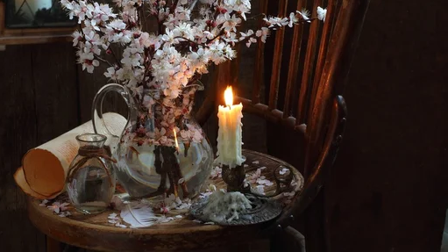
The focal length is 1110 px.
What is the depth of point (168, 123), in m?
1.477
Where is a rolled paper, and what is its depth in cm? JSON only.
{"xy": [60, 158], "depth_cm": 153.1}
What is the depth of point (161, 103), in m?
1.467
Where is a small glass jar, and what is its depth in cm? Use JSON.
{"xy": [91, 175], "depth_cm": 147.8}
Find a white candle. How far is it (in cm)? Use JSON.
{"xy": [230, 133], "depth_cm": 144.8}
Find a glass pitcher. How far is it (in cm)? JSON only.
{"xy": [158, 144], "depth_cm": 147.8}
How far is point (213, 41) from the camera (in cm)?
145.4
